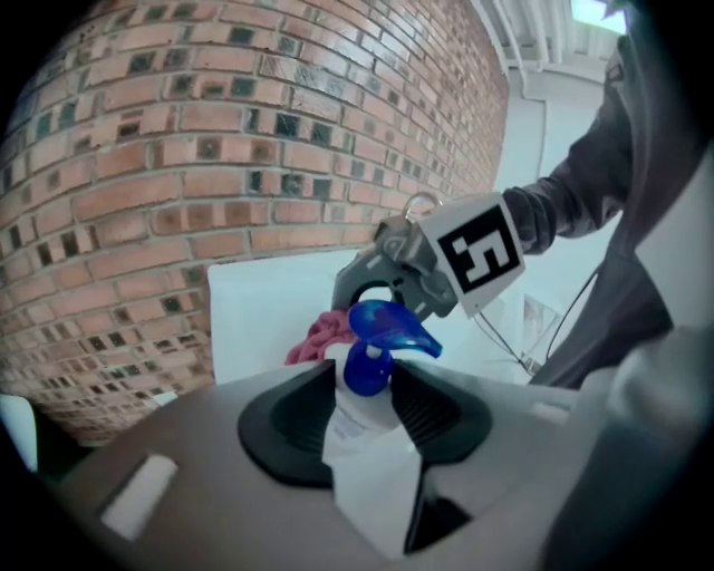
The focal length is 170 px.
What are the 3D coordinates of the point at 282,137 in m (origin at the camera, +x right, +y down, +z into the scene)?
(-0.152, -0.289, 0.257)

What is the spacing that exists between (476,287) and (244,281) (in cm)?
38.5

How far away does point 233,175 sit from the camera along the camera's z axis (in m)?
0.241

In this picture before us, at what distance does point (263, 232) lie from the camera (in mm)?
336

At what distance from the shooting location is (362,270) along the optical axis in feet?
0.493

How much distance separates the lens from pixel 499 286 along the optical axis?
110 mm

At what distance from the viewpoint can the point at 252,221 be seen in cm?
30.8

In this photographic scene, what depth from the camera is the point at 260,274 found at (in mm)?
340

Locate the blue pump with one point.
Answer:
(385, 330)

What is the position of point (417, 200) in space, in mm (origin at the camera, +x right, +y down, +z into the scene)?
(172, -241, 452)

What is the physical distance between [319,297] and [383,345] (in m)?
0.303

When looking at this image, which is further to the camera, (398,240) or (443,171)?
(443,171)

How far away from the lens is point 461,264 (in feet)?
0.371

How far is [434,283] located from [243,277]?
1.173 feet

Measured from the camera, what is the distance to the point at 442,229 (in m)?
0.108

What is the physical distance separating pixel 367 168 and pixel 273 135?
25.5cm

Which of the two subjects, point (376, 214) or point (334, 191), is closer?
point (334, 191)
